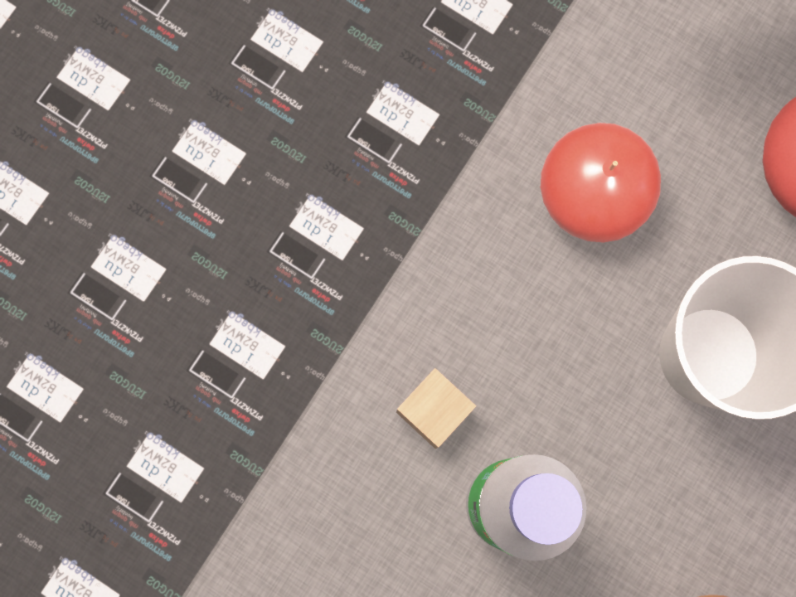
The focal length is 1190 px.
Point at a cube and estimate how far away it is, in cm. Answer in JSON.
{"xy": [435, 409], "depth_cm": 62.4}
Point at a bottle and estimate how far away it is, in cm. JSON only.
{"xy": [527, 507], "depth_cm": 51.3}
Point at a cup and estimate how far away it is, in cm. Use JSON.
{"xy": [736, 339], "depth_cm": 66.0}
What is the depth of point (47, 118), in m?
1.422
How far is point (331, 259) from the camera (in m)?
1.404
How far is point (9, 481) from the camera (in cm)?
135.5
